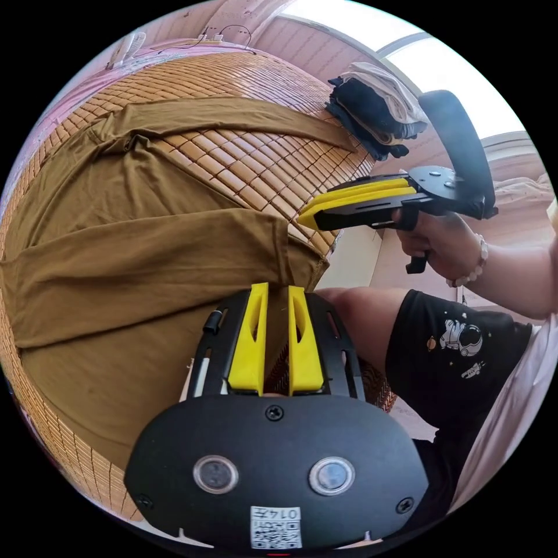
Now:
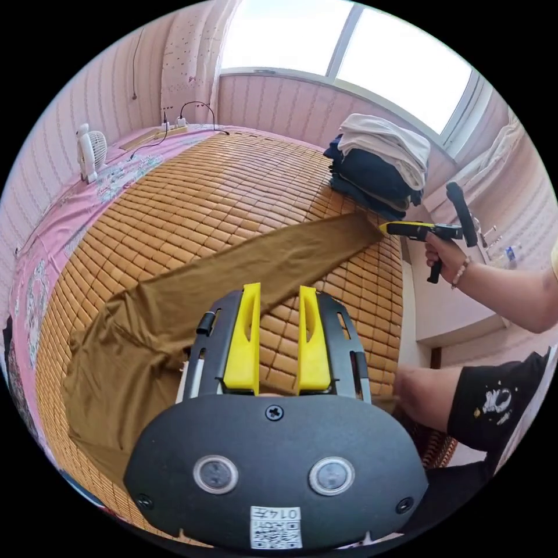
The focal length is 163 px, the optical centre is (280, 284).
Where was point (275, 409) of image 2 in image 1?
on the gripper
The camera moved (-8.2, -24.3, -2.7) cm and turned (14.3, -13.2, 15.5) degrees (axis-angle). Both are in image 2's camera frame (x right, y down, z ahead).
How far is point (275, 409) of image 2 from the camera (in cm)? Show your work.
Match in image 1: it moves with the camera, so can't triangulate
Depth ≈ 4.7 cm
